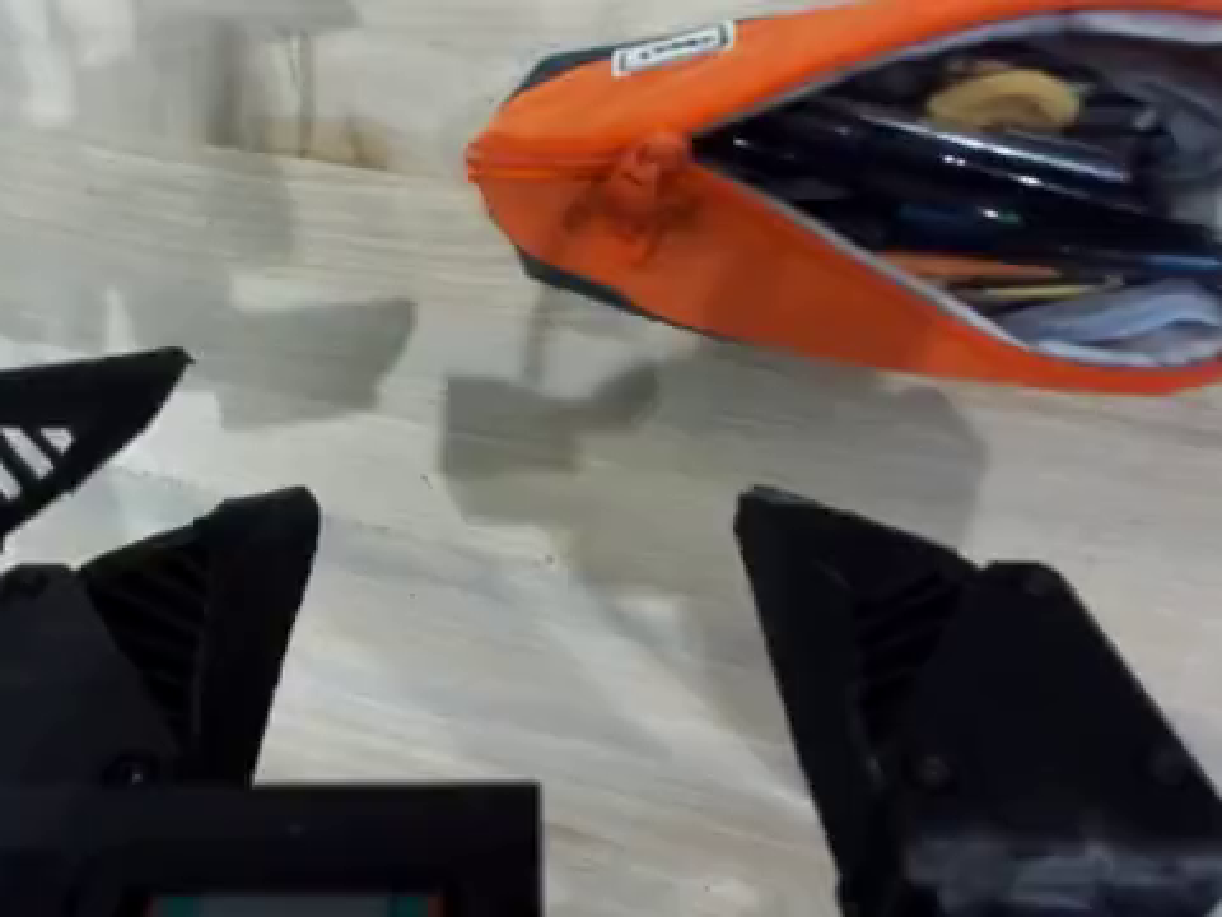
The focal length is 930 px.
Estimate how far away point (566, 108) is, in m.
0.268
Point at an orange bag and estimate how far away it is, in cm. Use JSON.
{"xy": [790, 243], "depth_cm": 24.0}
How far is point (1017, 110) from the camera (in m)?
0.276
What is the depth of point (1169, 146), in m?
0.280
